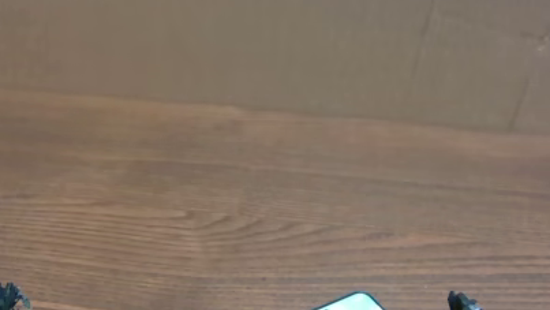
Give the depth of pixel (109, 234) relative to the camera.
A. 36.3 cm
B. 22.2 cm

A

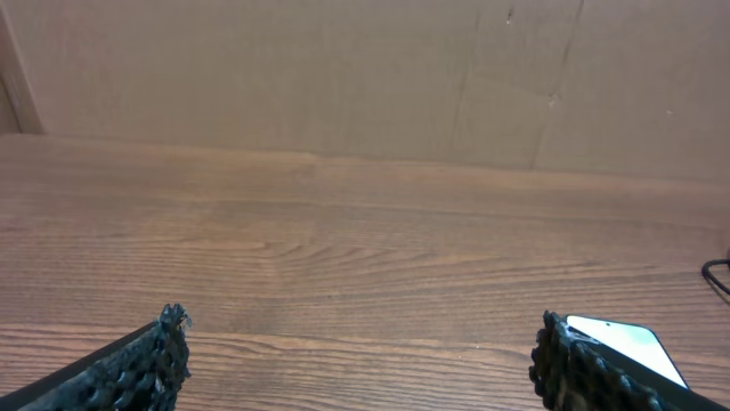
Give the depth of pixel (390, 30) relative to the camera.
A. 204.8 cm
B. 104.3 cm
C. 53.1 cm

C

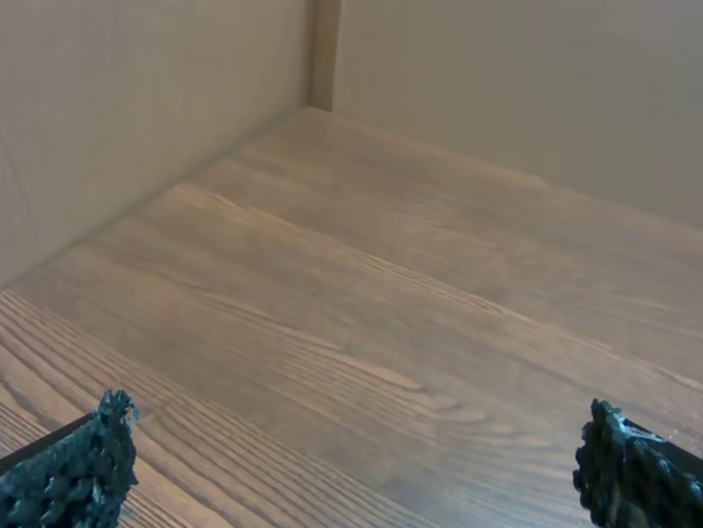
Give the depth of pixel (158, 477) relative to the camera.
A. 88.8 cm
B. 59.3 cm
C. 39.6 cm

C

